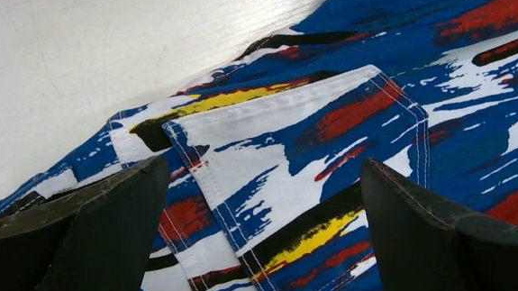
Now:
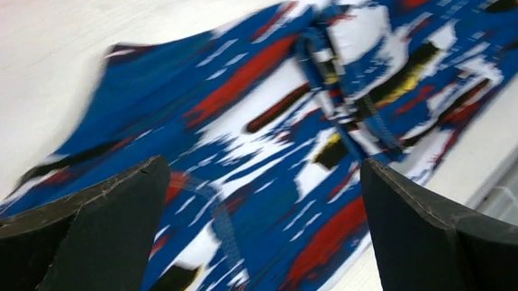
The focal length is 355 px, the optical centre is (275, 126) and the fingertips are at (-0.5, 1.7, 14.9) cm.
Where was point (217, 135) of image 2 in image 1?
[450, 58]
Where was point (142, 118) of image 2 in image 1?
[385, 16]
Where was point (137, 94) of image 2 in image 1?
out of view
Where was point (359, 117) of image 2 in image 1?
out of view
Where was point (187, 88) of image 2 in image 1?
out of view
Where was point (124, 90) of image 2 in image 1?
out of view
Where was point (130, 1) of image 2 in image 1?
out of view
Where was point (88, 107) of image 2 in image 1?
out of view
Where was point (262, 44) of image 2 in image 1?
out of view
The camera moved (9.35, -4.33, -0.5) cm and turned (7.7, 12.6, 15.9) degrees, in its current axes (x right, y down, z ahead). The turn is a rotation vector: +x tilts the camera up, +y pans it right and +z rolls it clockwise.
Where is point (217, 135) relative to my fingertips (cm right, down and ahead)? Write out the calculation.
Match in image 1: (450, 58)
Lens distortion: small
Corrected for the turn = (450, 58) rotated by (-7.7, -12.6, -15.9) degrees = (343, 78)
Disparity in x = 343 - 217 = 126 px
Pixels from centre = 343 - 275 = 68 px
Depth = (focal length · move right - pixels from centre · move ahead) / disparity = (355 · 9.35 - 68 · (-0.5)) / 126 = (3319.25 - (-34)) / 126 = 3353.25 / 126 = 26.6 cm
Right of the camera = (x - centre x) · depth / focal length = (217 - 275) · 26.6 / 355 = -4.3 cm
Down from the camera = (y - centre y) · depth / focal length = (135 - 126) · 26.6 / 355 = 0.7 cm
Offset = (right, down, depth) - fingertips = (-4.3, 0.7, 26.6) - (-0.5, 1.7, 14.9) = (-3.8, -1.0, 11.7) cm
If I closed now, would that point be between the fingertips? no
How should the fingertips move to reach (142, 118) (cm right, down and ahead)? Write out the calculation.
Match in image 1: (385, 16)
Lens distortion: small
Corrected for the turn = (385, 16) rotated by (-7.7, -12.6, -15.9) degrees = (277, 55)
Disparity in x = 277 - 142 = 135 px
Pixels from centre = 277 - 275 = 2 px
Depth = (focal length · move right - pixels from centre · move ahead) / disparity = (355 · 9.35 - 2 · (-0.5)) / 135 = (3319.25 - (-1)) / 135 = 3320.25 / 135 = 24.6 cm
Right of the camera = (x - centre x) · depth / focal length = (142 - 275) · 24.6 / 355 = -9.2 cm
Down from the camera = (y - centre y) · depth / focal length = (118 - 126) · 24.6 / 355 = -0.6 cm
Offset = (right, down, depth) - fingertips = (-9.2, -0.6, 24.6) - (-0.5, 1.7, 14.9) = (-8.7, -2.3, 9.7) cm
If I closed now, would that point be between the fingertips? no
